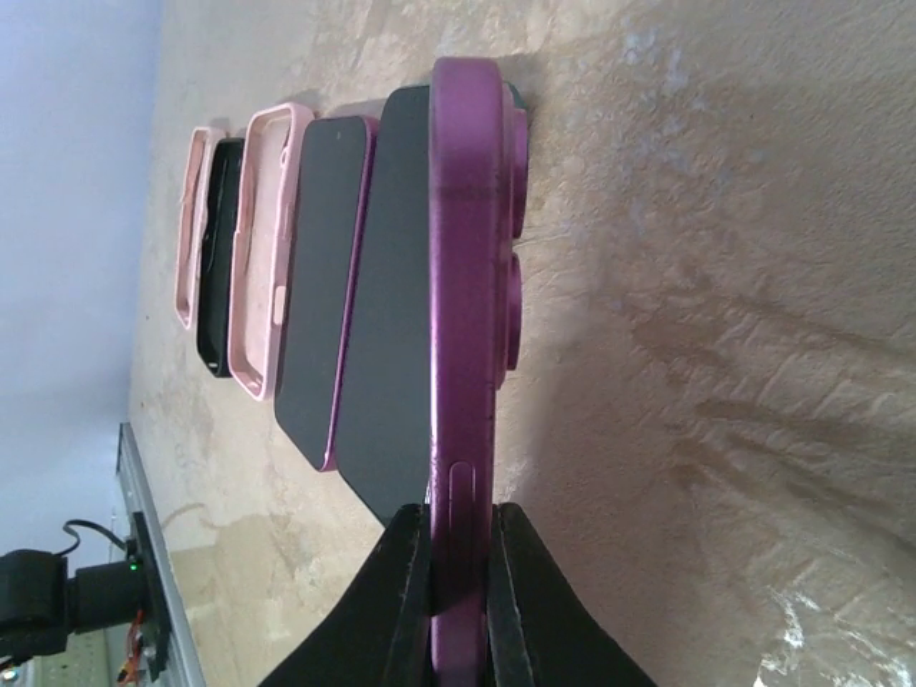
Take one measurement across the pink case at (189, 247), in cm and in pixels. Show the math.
True span ~ 15.5 cm
Endpoints: (179, 317), (209, 127)
Span in the image = sqrt((209 - 179)**2 + (317 - 127)**2) = 192 px
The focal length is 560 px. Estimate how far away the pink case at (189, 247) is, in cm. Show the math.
Depth = focal length * true span / span in the image = 560 * 15.5 / 192 = 45.2 cm
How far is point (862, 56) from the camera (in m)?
0.091
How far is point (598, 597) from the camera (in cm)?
13.0
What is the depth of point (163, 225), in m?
0.600
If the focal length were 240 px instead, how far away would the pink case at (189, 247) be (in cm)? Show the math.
Depth = focal length * true span / span in the image = 240 * 15.5 / 192 = 19.4 cm
